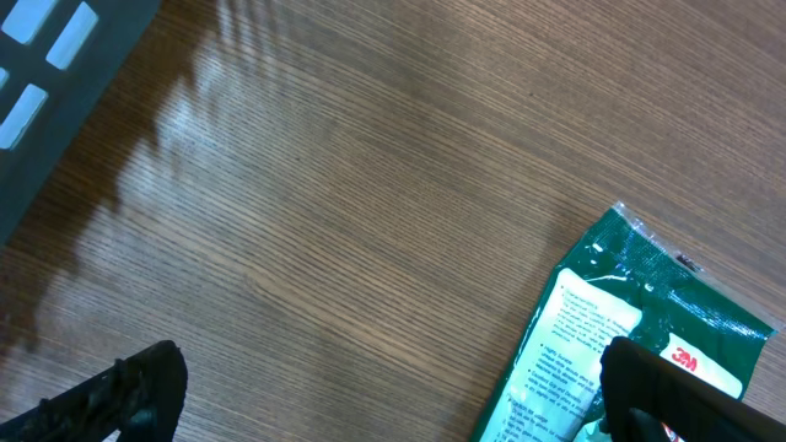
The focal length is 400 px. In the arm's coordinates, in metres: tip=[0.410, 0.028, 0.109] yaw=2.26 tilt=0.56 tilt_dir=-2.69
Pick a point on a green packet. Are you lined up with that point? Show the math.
Green packet: at (626, 289)
Spot straight below the gripper: (359, 303)
Error right in the image ≈ 0.151 m
Error up in the image ≈ 0.007 m
Image right, in the arm's axes = (cos(yaw), sin(yaw)) = (cos(2.26), sin(2.26)) = (-0.636, 0.772)
Image up, in the arm's axes = (-sin(yaw), cos(yaw)) = (-0.772, -0.636)
Move = error right * image right + error up * image up = 0.151 * (-0.636, 0.772) + 0.007 * (-0.772, -0.636) = (-0.101, 0.112) m
Target = tip + move = (0.410, 0.028) + (-0.101, 0.112) = (0.309, 0.140) m
Length of the move = sqrt((-0.101)^2 + 0.112^2) = 0.151 m
Lined up (within 0.02 m)? 0.151 >= 0.02, so no
